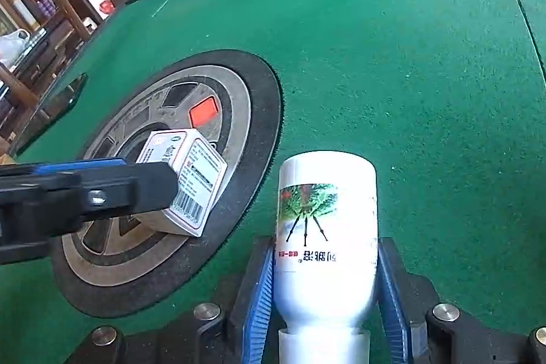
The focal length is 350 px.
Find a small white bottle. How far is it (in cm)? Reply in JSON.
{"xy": [326, 232], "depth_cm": 10.2}
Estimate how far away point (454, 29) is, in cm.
20.0
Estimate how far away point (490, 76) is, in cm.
16.9
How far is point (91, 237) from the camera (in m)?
0.204
